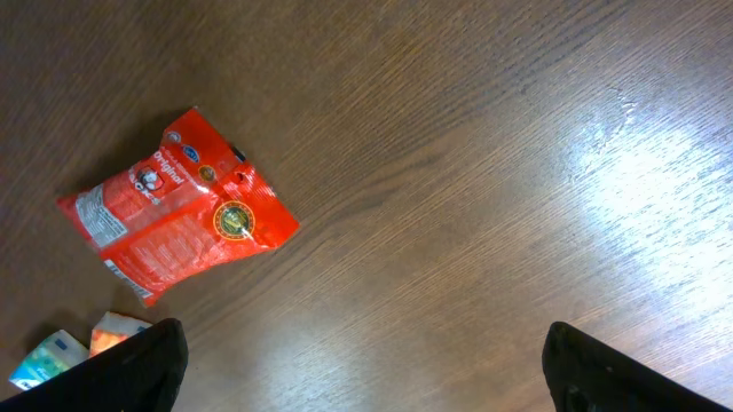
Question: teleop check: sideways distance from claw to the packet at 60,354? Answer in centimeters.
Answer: 28.9cm to the left

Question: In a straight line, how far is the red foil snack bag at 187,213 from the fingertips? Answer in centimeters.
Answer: Around 20.3cm

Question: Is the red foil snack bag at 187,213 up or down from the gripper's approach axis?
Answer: Down

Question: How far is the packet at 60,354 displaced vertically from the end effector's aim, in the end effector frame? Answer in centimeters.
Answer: 20.3cm down

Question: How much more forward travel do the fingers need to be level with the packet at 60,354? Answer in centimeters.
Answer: Around 18.5cm

